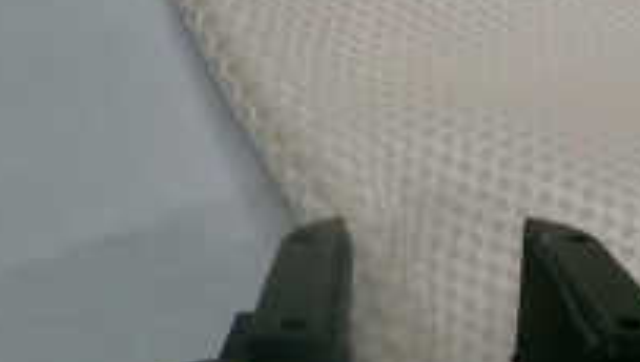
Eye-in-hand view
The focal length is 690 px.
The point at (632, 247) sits 15.6 centimetres from the camera.
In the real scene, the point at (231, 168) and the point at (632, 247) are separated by 9.5 centimetres, point to point.
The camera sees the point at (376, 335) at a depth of 11.8 centimetres.
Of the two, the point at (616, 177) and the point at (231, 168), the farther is the point at (616, 177).
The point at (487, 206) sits 14.2 centimetres from the camera.
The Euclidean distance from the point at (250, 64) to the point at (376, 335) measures 6.1 centimetres.
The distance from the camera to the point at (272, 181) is 13.0 centimetres.
